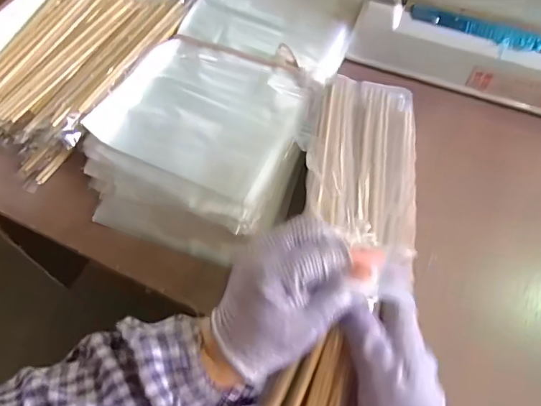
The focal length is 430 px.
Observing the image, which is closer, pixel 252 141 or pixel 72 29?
pixel 252 141

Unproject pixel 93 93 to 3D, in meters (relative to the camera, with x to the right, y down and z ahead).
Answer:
(-0.205, -0.126, 0.474)

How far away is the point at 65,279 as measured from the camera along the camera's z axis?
2.628 feet

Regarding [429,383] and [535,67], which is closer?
[429,383]

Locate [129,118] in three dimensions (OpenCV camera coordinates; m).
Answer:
(-0.162, -0.096, 0.474)

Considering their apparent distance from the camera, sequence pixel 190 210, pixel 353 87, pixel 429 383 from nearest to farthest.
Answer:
pixel 429 383 < pixel 190 210 < pixel 353 87

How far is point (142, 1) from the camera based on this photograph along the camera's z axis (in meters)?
0.559

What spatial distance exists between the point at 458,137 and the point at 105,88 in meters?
0.445

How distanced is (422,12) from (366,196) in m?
0.275

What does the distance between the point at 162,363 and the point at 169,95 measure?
32.3cm

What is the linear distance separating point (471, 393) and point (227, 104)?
415mm

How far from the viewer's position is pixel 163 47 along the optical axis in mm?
532

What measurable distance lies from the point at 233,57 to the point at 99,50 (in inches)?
6.57

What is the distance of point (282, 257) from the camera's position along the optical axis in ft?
0.896

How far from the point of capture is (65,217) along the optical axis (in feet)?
1.516

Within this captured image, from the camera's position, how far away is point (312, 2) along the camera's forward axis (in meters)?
0.582

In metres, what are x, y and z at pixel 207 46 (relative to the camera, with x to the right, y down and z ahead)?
(-0.082, -0.205, 0.544)

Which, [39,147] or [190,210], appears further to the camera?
[39,147]

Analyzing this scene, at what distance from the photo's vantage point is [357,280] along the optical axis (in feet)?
0.915

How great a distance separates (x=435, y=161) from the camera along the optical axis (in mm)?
559

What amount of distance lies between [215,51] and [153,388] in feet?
1.359

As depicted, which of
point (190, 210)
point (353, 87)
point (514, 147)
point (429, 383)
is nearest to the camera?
point (429, 383)

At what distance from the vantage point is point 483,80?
1.800 ft
